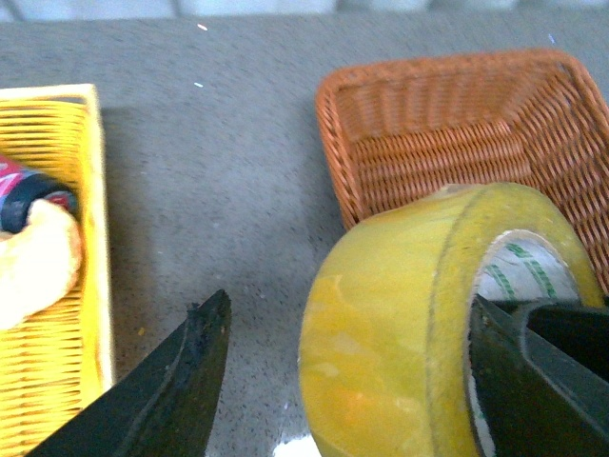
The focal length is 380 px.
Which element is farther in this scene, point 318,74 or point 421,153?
point 318,74

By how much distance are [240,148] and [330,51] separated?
5.94 inches

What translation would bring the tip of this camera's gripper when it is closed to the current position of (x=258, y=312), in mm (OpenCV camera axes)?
(-45, 42, 190)

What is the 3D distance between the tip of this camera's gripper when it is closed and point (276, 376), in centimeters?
19.8

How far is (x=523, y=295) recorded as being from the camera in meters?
0.135

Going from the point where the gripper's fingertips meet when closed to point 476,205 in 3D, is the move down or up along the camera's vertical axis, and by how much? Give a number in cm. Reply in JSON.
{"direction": "up", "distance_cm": 2.6}

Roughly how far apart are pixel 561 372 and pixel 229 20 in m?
0.424

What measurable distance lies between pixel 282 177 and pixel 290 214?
1.42 inches

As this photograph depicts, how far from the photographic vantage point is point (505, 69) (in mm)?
325

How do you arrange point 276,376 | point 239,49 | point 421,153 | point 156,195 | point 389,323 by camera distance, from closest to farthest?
point 389,323, point 276,376, point 156,195, point 421,153, point 239,49

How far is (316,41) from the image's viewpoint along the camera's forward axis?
0.396 meters

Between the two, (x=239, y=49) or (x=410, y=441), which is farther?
(x=239, y=49)

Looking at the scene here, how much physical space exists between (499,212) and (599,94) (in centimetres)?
30.8

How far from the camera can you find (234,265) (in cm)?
30.2

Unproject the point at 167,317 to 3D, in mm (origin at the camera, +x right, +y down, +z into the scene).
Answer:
(-101, 62, 280)

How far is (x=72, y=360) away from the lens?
0.257 metres

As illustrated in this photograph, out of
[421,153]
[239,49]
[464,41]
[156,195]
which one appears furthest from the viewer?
[464,41]

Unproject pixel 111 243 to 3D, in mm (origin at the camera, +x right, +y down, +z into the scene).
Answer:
(-150, 7, 294)

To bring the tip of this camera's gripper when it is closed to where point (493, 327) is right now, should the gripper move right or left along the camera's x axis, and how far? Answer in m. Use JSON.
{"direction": "right", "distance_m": 0.030}

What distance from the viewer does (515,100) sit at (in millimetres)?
354

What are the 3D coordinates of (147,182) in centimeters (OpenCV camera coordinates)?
(-13.1, -4.3, 31.6)

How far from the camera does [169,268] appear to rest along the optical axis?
0.963 feet

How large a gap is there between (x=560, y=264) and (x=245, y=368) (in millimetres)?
215

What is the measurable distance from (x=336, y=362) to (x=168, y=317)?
0.216 meters

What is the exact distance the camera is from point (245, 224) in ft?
1.033

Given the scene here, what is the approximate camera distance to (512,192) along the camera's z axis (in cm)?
11.2

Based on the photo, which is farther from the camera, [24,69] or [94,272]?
[24,69]
